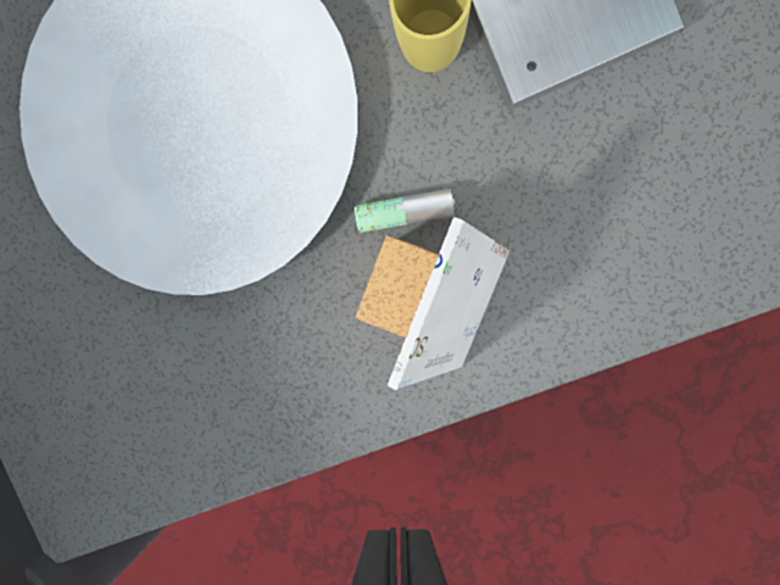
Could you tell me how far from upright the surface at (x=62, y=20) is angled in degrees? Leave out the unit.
66

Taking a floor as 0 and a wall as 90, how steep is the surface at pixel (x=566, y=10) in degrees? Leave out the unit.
0

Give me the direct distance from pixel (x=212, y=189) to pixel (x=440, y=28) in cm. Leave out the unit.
19.0

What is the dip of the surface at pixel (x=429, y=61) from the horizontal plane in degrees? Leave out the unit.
86

